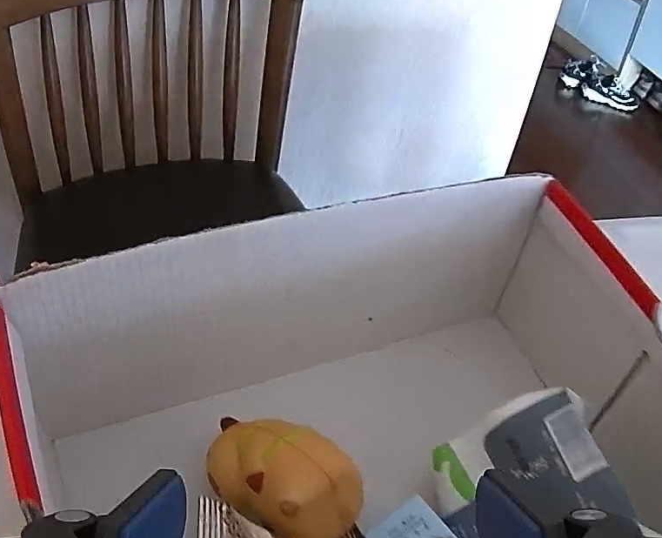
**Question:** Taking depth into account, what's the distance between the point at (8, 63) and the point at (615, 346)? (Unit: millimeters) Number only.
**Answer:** 808

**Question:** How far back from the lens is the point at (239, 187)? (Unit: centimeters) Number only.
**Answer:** 100.0

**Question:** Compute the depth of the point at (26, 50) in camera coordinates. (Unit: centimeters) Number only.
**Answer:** 80.0

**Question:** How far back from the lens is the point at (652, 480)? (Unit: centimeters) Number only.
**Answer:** 29.1

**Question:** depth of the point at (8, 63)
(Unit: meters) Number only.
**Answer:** 0.772

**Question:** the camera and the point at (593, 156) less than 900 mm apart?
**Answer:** No

